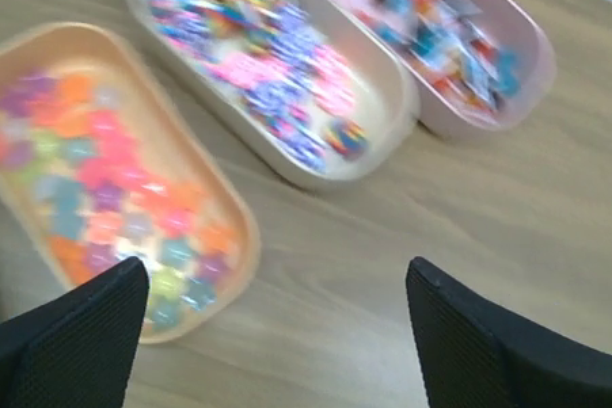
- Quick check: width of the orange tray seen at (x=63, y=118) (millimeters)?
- Looks like 110 mm.
